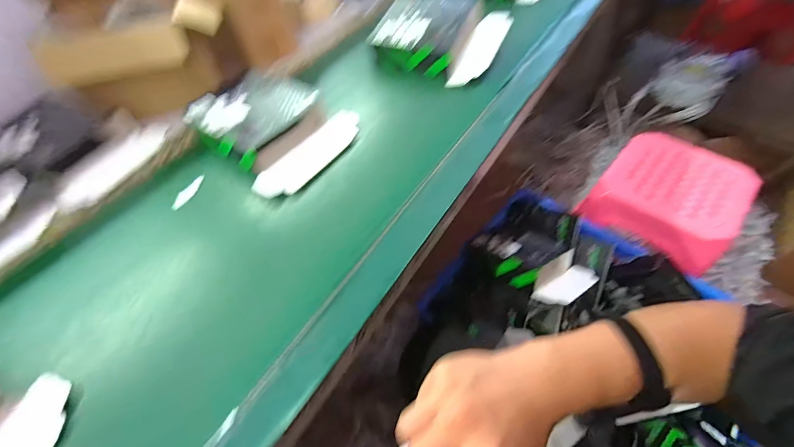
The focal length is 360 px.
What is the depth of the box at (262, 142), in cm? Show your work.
Opposite edges: (205, 93), (300, 190)
True span ≈ 22.9 cm
Apparent span = √((300 - 205)² + (190 - 93)²) = 136 px
Distance from the camera = focal length × true span / apparent span = 360 × 22.9 / 136 = 60.6 cm
